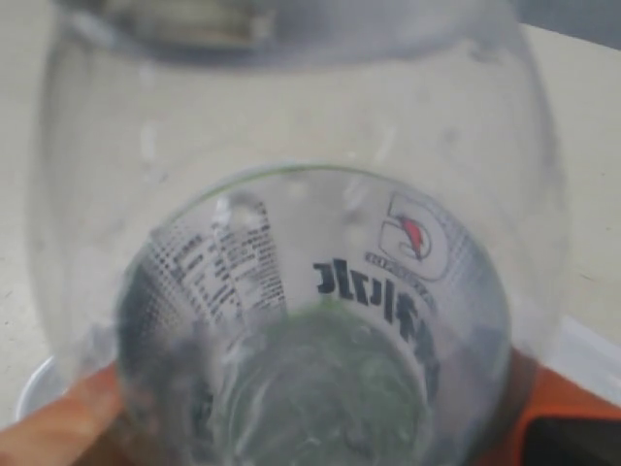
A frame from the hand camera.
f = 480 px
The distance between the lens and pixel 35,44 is 14.9 inches.
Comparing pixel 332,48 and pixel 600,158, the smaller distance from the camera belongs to pixel 600,158.
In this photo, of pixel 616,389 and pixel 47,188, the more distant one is pixel 47,188.
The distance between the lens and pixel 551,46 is 12.0 inches.
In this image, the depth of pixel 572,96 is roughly 11.1 inches.
